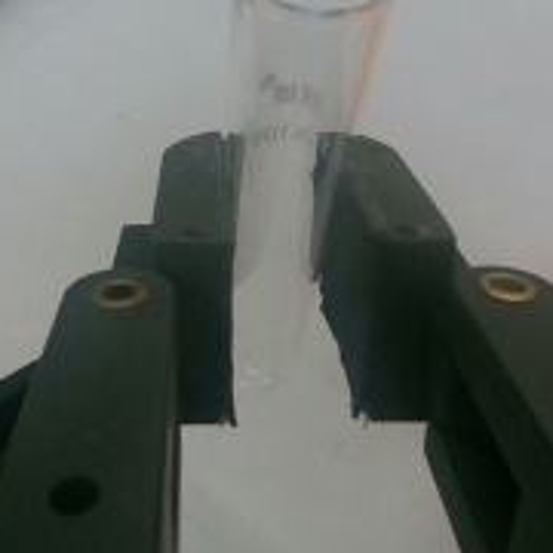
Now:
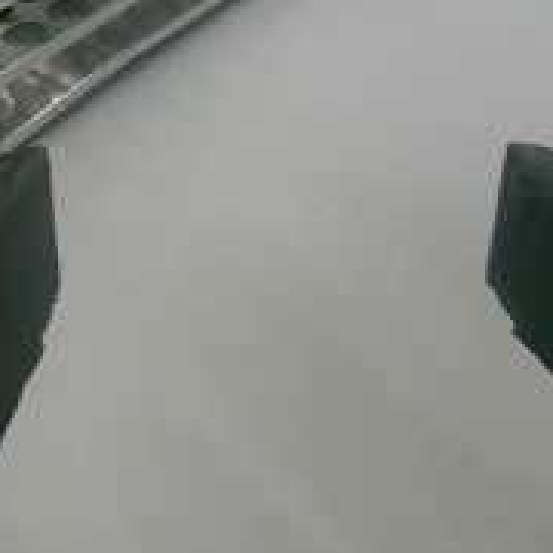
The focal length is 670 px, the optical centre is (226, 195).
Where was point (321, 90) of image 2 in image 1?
[128, 22]
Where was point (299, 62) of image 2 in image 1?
[110, 1]
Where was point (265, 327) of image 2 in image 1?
[71, 218]
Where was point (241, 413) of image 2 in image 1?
[47, 287]
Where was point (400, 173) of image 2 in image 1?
[195, 84]
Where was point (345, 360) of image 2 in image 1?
hidden
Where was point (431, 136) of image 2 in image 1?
[223, 52]
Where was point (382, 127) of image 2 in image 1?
[181, 48]
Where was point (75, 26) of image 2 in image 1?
out of view
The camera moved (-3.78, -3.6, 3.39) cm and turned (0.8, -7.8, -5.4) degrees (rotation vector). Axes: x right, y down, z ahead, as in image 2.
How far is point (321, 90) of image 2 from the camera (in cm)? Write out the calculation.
Same point in image 1: (128, 22)
Lens distortion: small
Corrected for the turn = (128, 22) rotated by (-0.8, 7.8, 5.4) degrees = (236, 29)
Disparity in x = 236 - 321 = -85 px
Pixels from centre = 236 - 226 = 10 px
Depth = (focal length * move right - pixels from centre * move ahead) / disparity = (670 * (-3.78) - 10 * 3.39) / (-85) = (-2532.6 - 33.9) / (-85) = -2566.5 / (-85) = 30.2 cm
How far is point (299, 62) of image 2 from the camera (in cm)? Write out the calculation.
Same point in image 1: (110, 1)
Lens distortion: small
Corrected for the turn = (110, 1) rotated by (-0.8, 7.8, 5.4) degrees = (220, 8)
Disparity in x = 220 - 299 = -79 px
Pixels from centre = 220 - 226 = -6 px
Depth = (focal length * move right - pixels from centre * move ahead) / disparity = (670 * (-3.78) - (-6) * 3.39) / (-79) = (-2532.6 - (-20.34)) / (-79) = -2512.26 / (-79) = 31.8 cm
